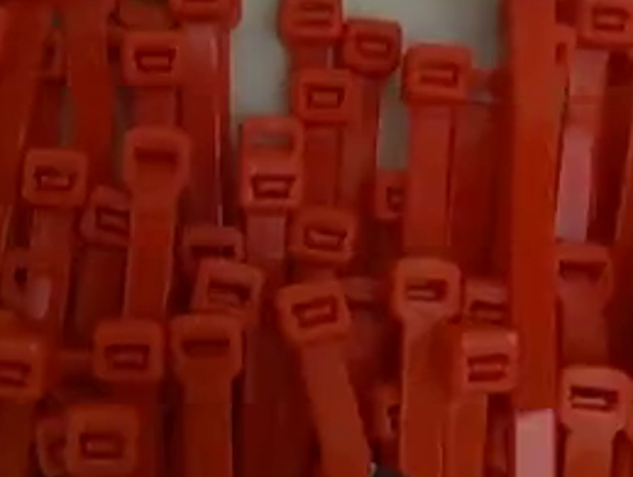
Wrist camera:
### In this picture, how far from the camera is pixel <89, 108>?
13.4 cm

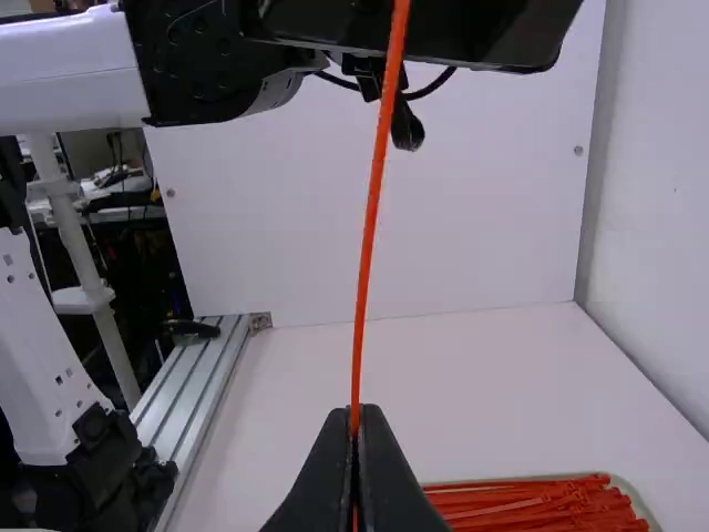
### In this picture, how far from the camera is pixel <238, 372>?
76.6 cm

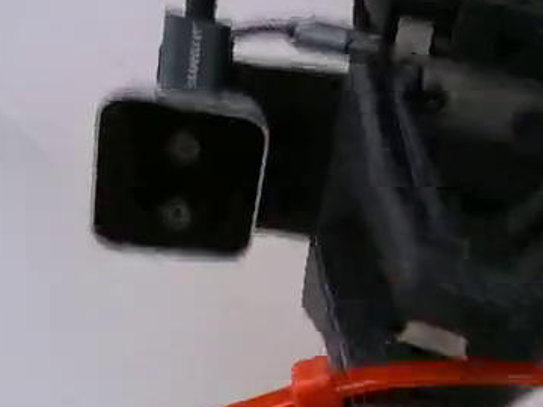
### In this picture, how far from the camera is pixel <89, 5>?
84.4 cm

